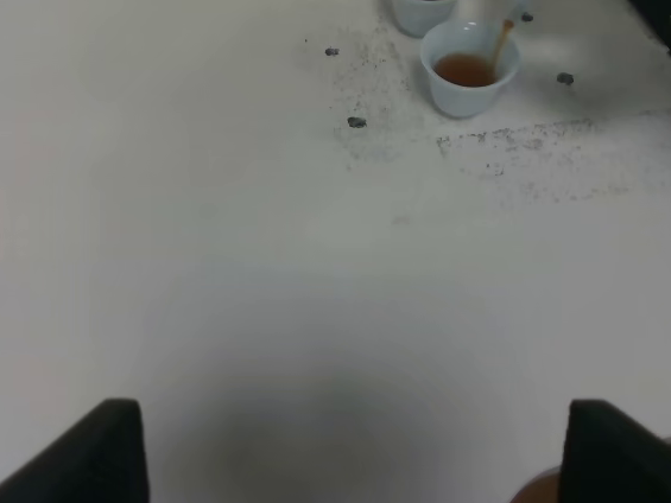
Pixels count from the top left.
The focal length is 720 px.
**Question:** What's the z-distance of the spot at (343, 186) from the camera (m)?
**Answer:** 0.394 m

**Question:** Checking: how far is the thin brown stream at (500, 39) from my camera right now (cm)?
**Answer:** 42.1 cm

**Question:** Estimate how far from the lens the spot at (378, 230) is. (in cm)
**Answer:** 37.7 cm

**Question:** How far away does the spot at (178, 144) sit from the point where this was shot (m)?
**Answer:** 0.411 m

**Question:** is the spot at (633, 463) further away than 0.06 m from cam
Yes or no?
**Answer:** yes

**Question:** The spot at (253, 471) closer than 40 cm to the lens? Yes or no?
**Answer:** yes

